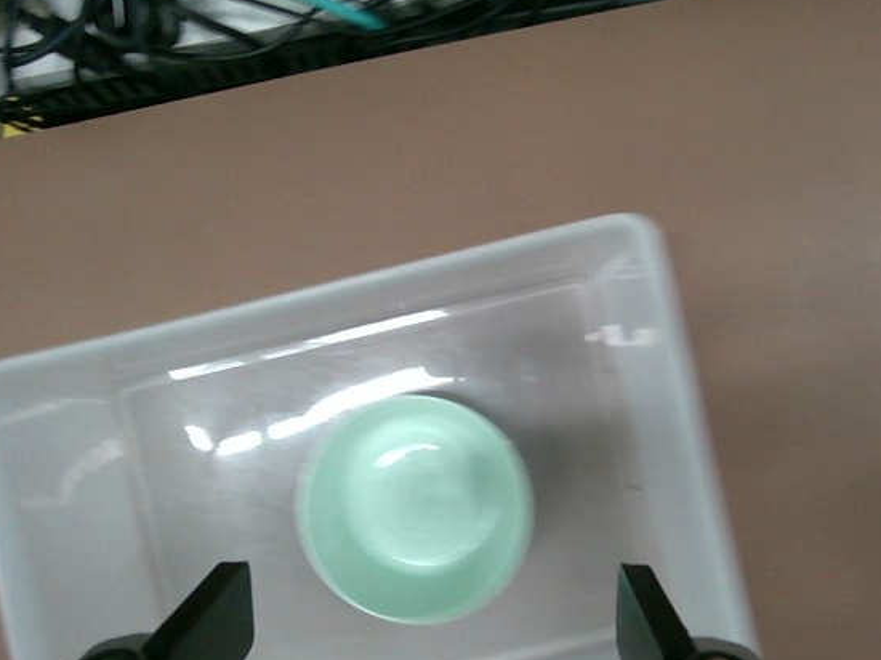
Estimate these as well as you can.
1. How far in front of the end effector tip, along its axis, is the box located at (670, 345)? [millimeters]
118 mm.
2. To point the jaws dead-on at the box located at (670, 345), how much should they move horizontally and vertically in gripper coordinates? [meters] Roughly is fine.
Right: 0.10 m, then up: 0.06 m.
